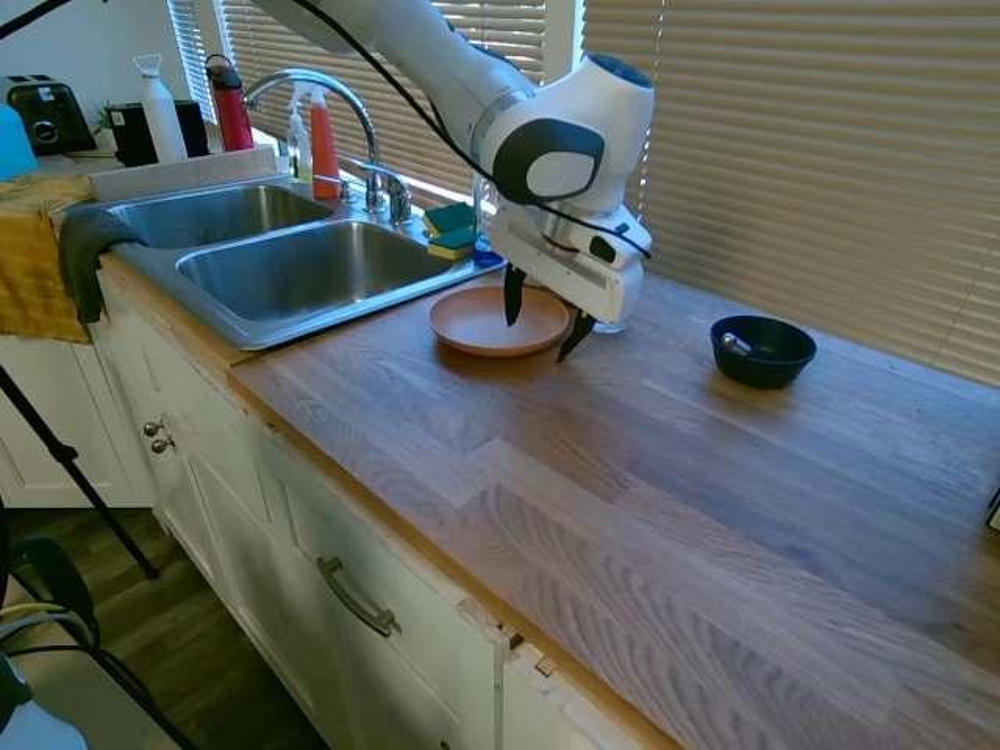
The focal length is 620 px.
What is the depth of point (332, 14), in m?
0.380
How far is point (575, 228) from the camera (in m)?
0.633
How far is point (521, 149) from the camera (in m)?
0.525
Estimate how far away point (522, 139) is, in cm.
52.2
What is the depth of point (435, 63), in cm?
55.6
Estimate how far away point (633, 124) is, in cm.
56.5
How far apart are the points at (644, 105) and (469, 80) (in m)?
0.163
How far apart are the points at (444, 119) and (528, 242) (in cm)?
17.3
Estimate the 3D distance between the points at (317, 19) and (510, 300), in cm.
44.3
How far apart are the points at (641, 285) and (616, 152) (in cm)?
15.2
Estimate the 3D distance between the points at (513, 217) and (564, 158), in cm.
17.7
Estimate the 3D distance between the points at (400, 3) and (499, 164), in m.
0.160
